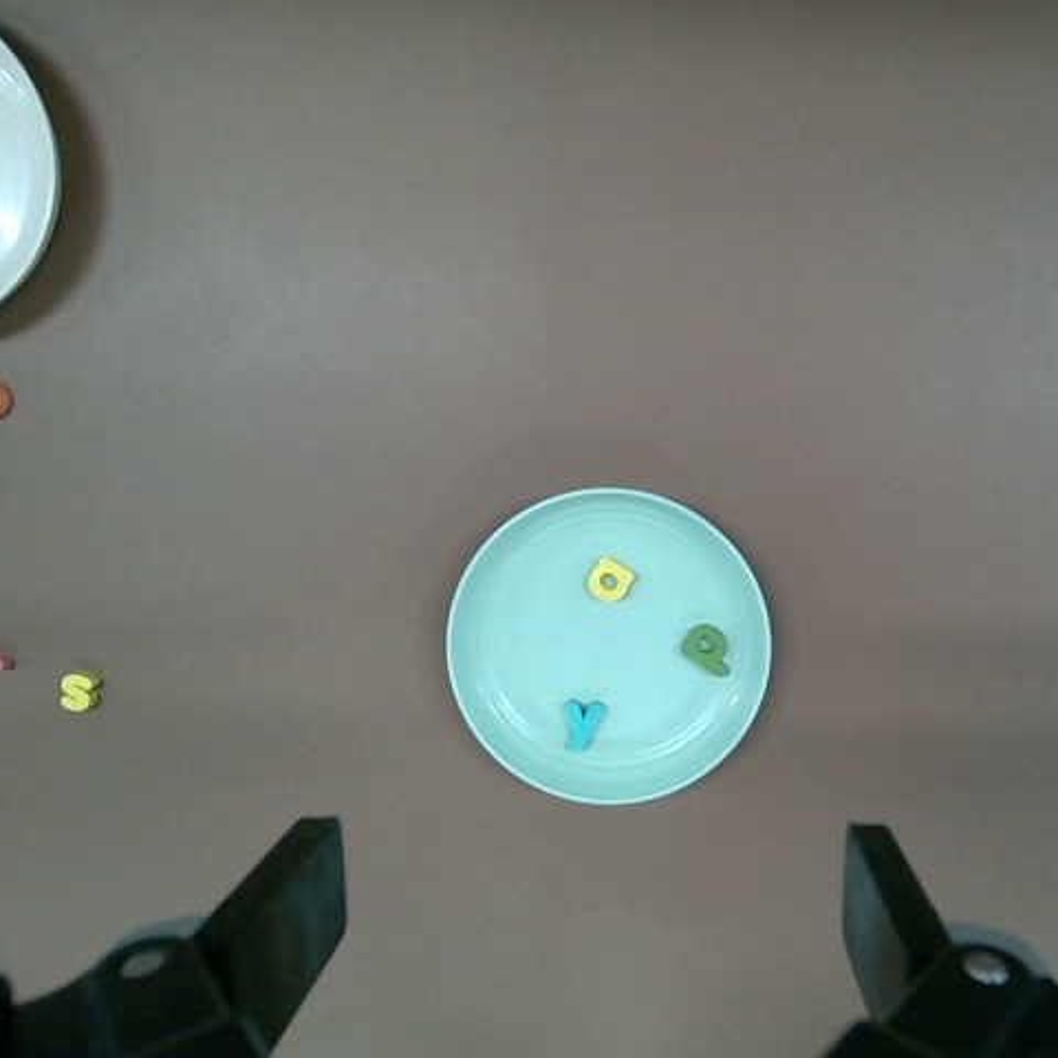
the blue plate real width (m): 0.20
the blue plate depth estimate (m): 0.55
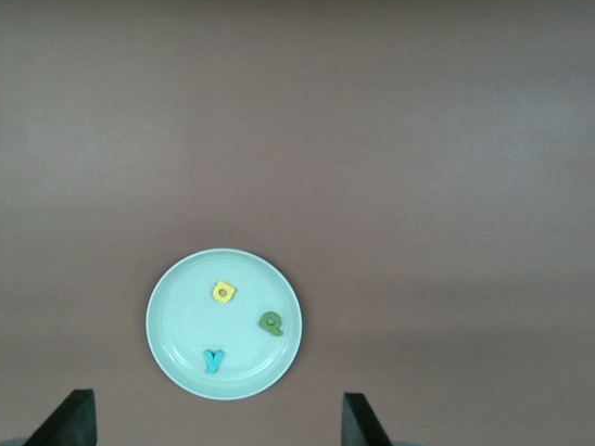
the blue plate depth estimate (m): 0.56
